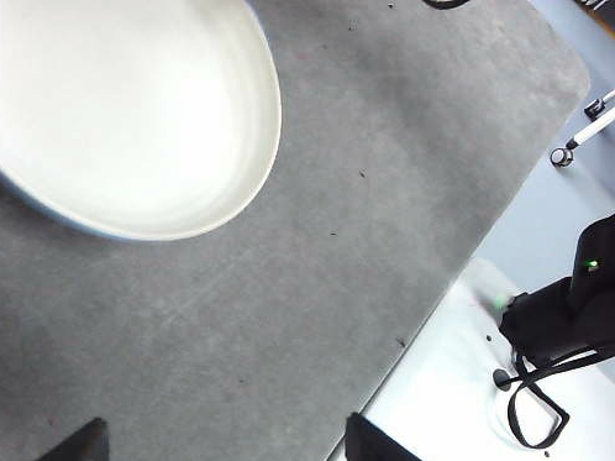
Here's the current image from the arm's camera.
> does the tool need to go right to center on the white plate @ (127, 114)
no
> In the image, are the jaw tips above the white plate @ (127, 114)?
no
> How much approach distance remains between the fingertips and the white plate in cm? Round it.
28cm
